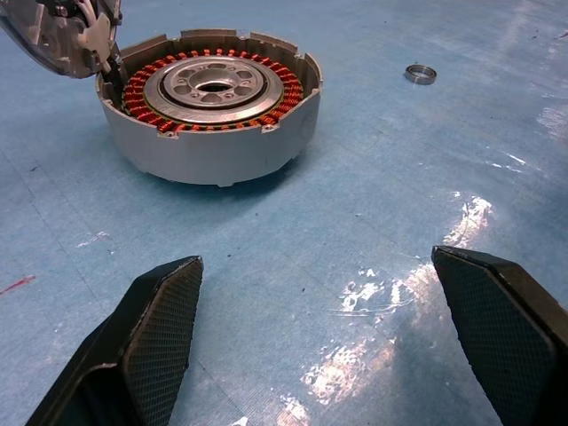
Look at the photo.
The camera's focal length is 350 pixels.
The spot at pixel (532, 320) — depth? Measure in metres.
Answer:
It's roughly 0.063 m from the lens.
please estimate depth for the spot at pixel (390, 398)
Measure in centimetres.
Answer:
Maybe 9.8 cm.
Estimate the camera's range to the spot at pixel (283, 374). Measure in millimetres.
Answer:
It's about 101 mm away.
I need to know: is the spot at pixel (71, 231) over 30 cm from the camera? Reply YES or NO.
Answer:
NO
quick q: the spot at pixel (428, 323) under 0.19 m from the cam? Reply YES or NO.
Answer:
YES
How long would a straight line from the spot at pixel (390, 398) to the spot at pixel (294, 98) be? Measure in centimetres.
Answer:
About 11.9 cm.
